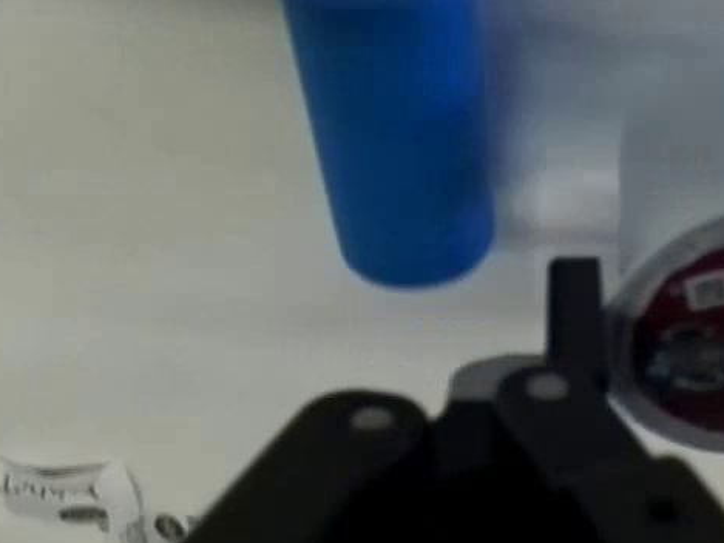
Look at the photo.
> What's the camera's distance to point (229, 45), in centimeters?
21.3 cm
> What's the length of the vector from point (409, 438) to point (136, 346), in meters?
0.172 m
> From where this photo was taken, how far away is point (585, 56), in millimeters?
205 mm
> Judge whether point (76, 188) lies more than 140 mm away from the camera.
yes
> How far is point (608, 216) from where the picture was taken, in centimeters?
23.4 cm
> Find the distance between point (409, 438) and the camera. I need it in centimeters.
11.6 cm
